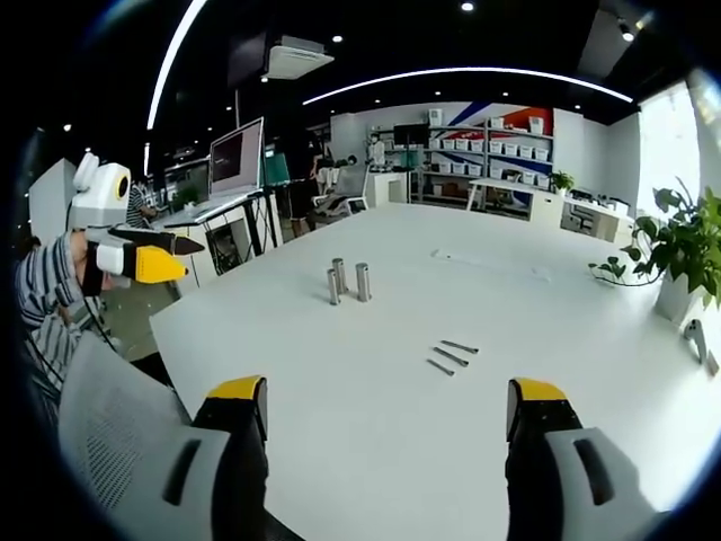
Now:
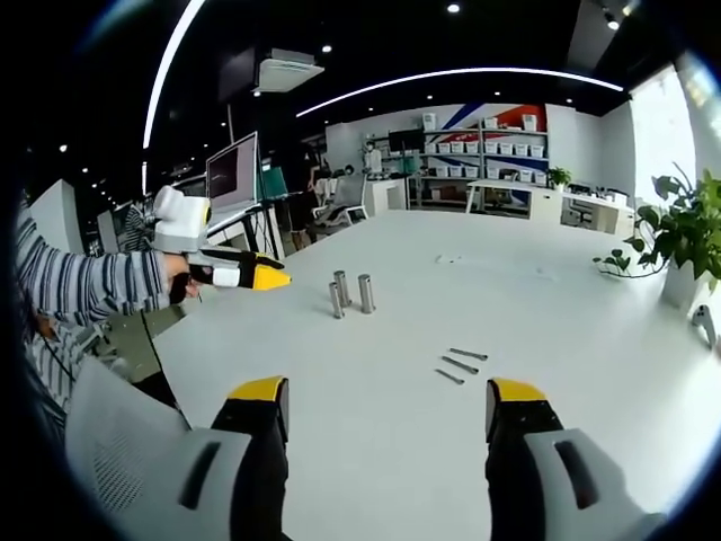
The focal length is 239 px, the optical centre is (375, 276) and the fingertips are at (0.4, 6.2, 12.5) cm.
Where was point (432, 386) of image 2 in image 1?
[423, 377]
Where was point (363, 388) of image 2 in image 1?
[356, 374]
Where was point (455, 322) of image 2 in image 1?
[449, 316]
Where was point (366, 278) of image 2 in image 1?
[364, 267]
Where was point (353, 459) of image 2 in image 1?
[343, 446]
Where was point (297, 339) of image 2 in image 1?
[293, 324]
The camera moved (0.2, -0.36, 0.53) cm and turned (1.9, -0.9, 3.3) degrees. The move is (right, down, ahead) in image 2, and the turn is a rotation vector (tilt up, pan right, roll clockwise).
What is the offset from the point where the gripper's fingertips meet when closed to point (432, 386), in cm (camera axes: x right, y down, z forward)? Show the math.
In image 1: (423, 377)
Lens distortion: small
With the camera's turn undone = (423, 377) rotated by (-1.9, 0.9, -3.3) degrees = (434, 384)
Shift in x = 434 - 432 = 2 px, too small to triangulate
Estimated depth ≈ 25.1 cm
Right of the camera ≈ 6.6 cm
Down from the camera ≈ 12.7 cm
Offset = (right, down, depth) - fingertips = (6.6, 12.7, 25.1) - (0.4, 6.2, 12.5) = (6.2, 6.5, 12.6) cm
Between the fingers? no
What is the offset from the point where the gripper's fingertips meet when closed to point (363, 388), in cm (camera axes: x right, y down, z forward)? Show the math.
In image 1: (356, 374)
Lens distortion: small
With the camera's turn undone = (356, 374) rotated by (-1.9, 0.9, -3.3) degrees = (366, 384)
Shift in y = 384 - 388 = -4 px, too small to triangulate
Estimated depth ≈ 26.0 cm
Right of the camera ≈ -1.4 cm
Down from the camera ≈ 13.2 cm
Offset = (right, down, depth) - fingertips = (-1.4, 13.2, 26.0) - (0.4, 6.2, 12.5) = (-1.8, 7.0, 13.5) cm
Between the fingers? no
